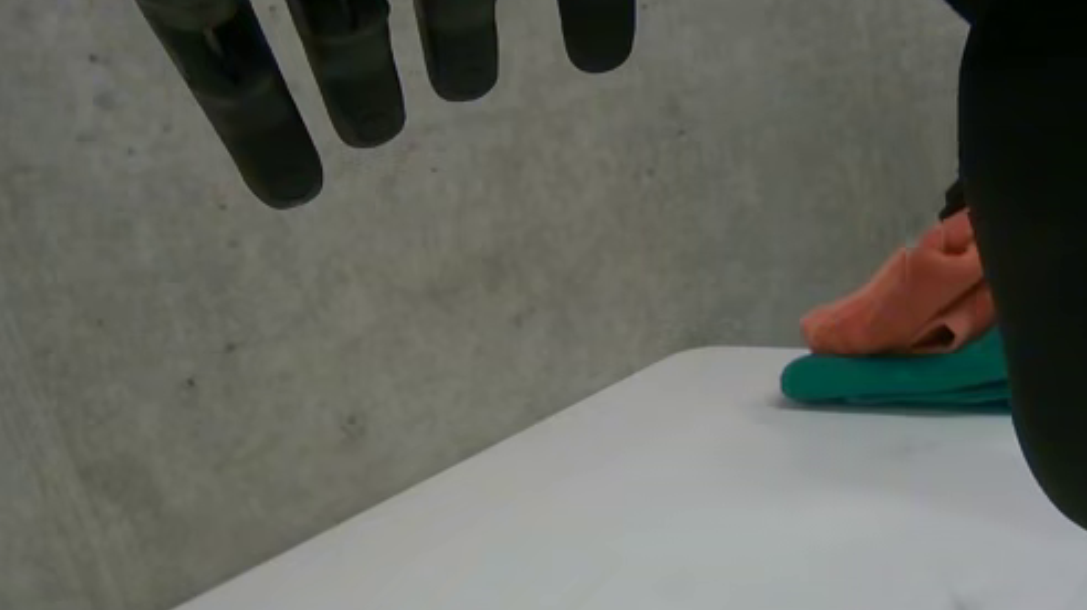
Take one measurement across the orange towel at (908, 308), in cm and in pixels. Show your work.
True span ≈ 7.8 cm
Endpoints: (881, 269), (939, 352)
Span in the image = sqrt((939 - 881)^2 + (352 - 269)^2) = 101 px
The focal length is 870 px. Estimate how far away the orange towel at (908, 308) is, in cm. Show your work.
Depth = focal length * true span / span in the image = 870 * 7.8 / 101 = 67.2 cm
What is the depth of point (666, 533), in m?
0.571
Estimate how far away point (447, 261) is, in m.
0.792
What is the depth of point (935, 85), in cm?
148.6
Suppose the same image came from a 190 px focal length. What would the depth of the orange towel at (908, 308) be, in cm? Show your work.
Depth = focal length * true span / span in the image = 190 * 7.8 / 101 = 14.7 cm
